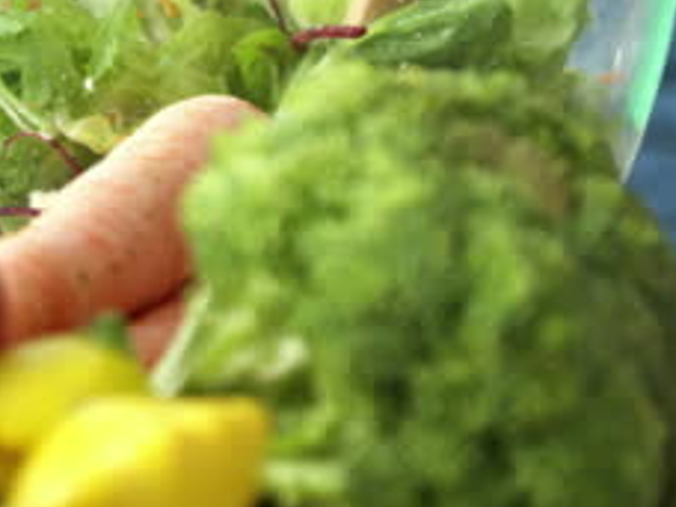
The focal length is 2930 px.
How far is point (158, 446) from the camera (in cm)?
75.3
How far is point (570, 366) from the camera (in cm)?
77.8
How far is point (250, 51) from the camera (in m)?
1.153
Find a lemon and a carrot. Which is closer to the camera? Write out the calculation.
Lemon: pixel (128, 502), depth ≈ 75.1 cm
Carrot: pixel (114, 226), depth ≈ 95.8 cm
Depths: 75.1 < 95.8
Closer: lemon
